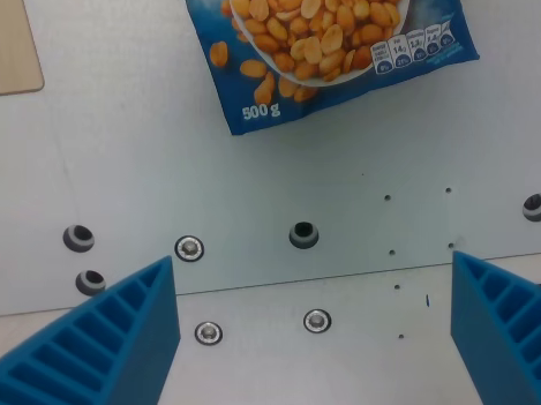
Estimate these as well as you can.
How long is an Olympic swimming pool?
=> An Olympic swimming pool is 50 metres long.
Could you estimate how far the blue peanut bag at (x=320, y=22) is from the camera, in mm?
=> 350 millimeters.
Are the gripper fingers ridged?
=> Yes, the gripper fingers have ridges.
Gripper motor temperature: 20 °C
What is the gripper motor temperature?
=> The gripper motor temperature is 20 °C.
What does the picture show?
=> A wrist or gripper camera looks down at a pale surface with holes and metal fittings, with a blue bag of nuts at the top, a tan piece in the top left corner and two blue gripper fingers at the bottom.
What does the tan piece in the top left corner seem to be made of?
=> It seems to be made of wood.
